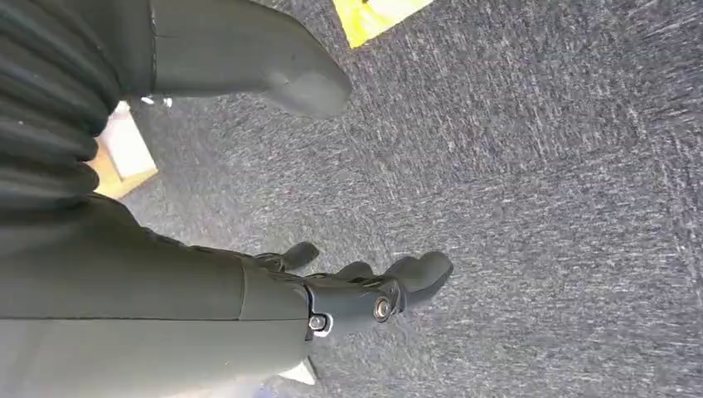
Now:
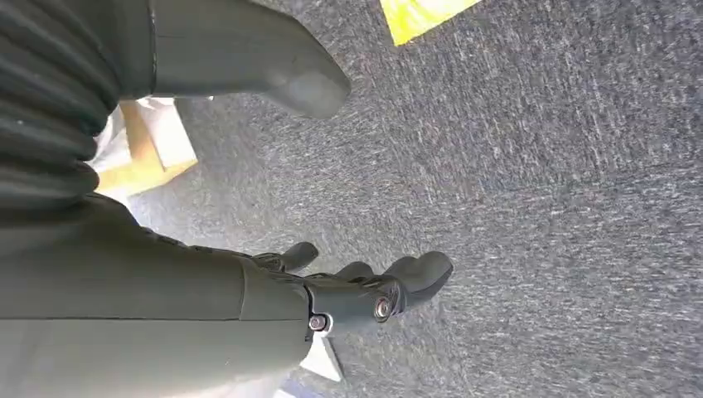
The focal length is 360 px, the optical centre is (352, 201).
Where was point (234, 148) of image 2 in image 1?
[195, 155]
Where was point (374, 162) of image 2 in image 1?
[336, 162]
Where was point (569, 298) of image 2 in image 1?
[524, 281]
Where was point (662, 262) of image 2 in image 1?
[601, 240]
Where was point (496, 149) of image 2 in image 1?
[451, 143]
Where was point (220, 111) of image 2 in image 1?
[180, 118]
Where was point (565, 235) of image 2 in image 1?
[517, 221]
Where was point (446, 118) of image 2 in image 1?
[403, 117]
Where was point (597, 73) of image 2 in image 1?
[534, 69]
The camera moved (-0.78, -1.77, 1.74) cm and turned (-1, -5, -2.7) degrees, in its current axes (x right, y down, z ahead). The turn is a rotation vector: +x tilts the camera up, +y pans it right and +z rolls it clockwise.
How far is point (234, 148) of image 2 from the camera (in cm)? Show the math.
Same point in image 1: (195, 155)
Lens distortion: small
Without the rotation = (195, 155) rotated by (1, 5, 2.7) degrees = (233, 144)
Shift in y = 144 − 148 = -4 px, too small to triangulate
Estimated depth ≈ 127.5 cm
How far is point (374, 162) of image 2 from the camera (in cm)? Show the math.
Same point in image 1: (336, 162)
Lens distortion: small
Without the rotation = (336, 162) rotated by (1, 5, 2.7) degrees = (369, 156)
Shift in y = 156 − 162 = -6 px, too small to triangulate
Estimated depth ≈ 85.9 cm
